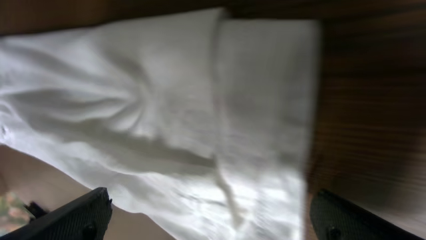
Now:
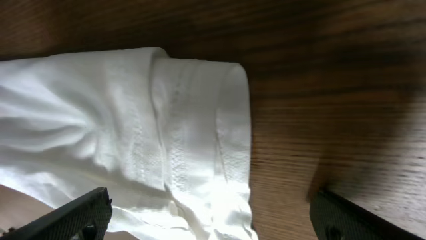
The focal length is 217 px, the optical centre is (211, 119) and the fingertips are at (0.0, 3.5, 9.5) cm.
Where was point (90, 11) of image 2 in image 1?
out of view
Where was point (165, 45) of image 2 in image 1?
[230, 5]
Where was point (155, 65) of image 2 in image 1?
[220, 27]
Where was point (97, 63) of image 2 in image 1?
[155, 28]
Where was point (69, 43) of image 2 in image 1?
[125, 9]
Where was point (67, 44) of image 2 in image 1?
[123, 10]
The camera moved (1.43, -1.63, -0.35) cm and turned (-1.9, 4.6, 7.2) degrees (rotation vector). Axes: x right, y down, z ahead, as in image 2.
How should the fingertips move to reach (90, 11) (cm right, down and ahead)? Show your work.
Match in image 1: out of view, so can't triangulate
Depth by eye: about 11.1 cm
Right of the camera = (x - centre x) * depth / focal length = (90 - 211) * 11.1 / 217 = -6.2 cm
Down from the camera = (y - centre y) * depth / focal length = (11 - 119) * 11.1 / 217 = -5.5 cm
From the fingertips = (right, down, depth) - fingertips = (-6.2, -5.5, 11.1) - (0.0, 3.5, 9.5) = (-6.2, -9.0, 1.6) cm
Between the fingers? no
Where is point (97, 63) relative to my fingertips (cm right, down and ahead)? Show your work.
Match in image 1: (155, 28)
Lens distortion: small
Without the rotation = (155, 28) rotated by (1.9, -4.6, -7.2) degrees = (123, 26)
Parallax in y = 26 - 63 = -37 px
Pixels from centre = 26 - 119 = -93 px
Depth = (focal length * move down - pixels from centre * move ahead) / parallax = (217 * (-1.63) - (-93) * (-0.35)) / (-37) = (-353.71 - 32.55) / (-37) = -386.26 / (-37) = 10.4 cm
Right of the camera = (x - centre x) * depth / focal length = (97 - 211) * 10.4 / 217 = -5.5 cm
Down from the camera = (y - centre y) * depth / focal length = (63 - 119) * 10.4 / 217 = -2.7 cm
From the fingertips = (right, down, depth) - fingertips = (-5.5, -2.7, 10.4) - (0.0, 3.5, 9.5) = (-5.5, -6.2, 0.9) cm
Between the fingers? no
